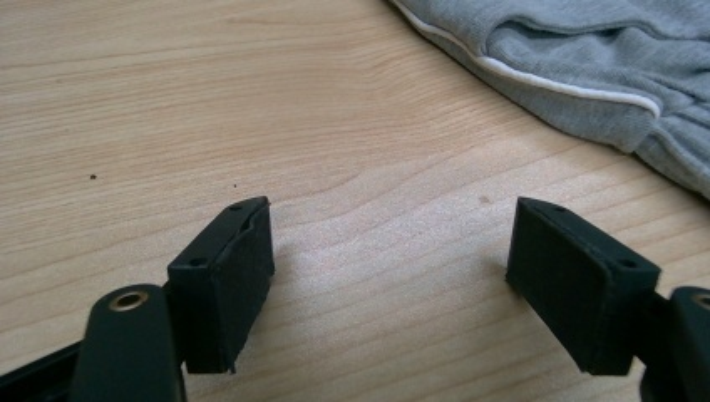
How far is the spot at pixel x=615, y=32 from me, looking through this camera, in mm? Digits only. 146
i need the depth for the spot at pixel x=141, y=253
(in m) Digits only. 0.11
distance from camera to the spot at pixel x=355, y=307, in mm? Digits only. 100
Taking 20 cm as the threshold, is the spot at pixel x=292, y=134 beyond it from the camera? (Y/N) N
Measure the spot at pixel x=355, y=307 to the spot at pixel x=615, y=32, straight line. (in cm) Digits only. 15
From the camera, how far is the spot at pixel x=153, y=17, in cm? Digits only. 16
